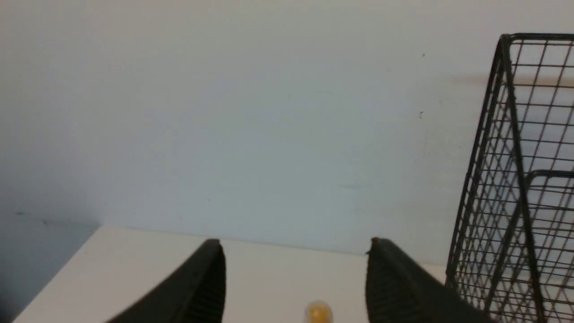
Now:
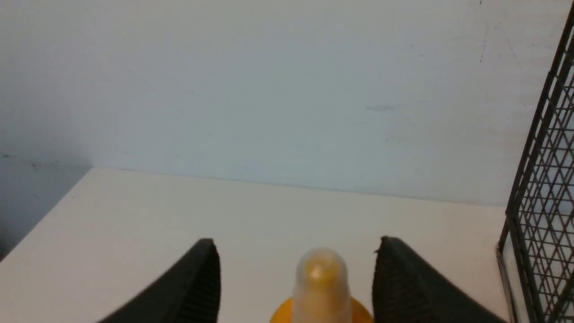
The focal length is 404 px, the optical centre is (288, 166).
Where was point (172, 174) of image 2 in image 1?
[172, 233]
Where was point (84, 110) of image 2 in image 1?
[102, 178]
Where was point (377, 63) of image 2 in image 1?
[346, 154]
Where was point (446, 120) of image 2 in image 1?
[400, 197]
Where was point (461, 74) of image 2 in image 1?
[409, 165]
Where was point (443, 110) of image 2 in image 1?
[397, 190]
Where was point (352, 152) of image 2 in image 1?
[326, 219]
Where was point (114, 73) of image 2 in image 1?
[133, 150]
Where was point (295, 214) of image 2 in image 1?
[278, 270]
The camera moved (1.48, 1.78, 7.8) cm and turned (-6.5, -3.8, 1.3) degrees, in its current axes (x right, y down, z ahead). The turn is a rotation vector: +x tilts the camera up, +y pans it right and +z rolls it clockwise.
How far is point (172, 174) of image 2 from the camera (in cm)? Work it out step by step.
In image 1: (172, 233)
Lens distortion: small
With the camera's turn undone = (172, 233) rotated by (6.5, 3.8, -1.3) degrees = (203, 188)
Disparity in x = 203 - 172 = 31 px
Pixels from centre = 203 - 288 = -85 px
Depth = (focal length * move right - pixels from centre * move ahead) / disparity = (404 * 1.48 - (-85) * 7.8) / 31 = (597.92 - (-663)) / 31 = 1260.92 / 31 = 40.7 cm
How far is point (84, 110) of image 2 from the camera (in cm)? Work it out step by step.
In image 1: (102, 178)
Lens distortion: small
With the camera's turn undone = (102, 178) rotated by (6.5, 3.8, -1.3) degrees = (133, 136)
Disparity in x = 133 - 84 = 49 px
Pixels from centre = 133 - 288 = -155 px
Depth = (focal length * move right - pixels from centre * move ahead) / disparity = (404 * 1.48 - (-155) * 7.8) / 49 = (597.92 - (-1209)) / 49 = 1806.92 / 49 = 36.9 cm
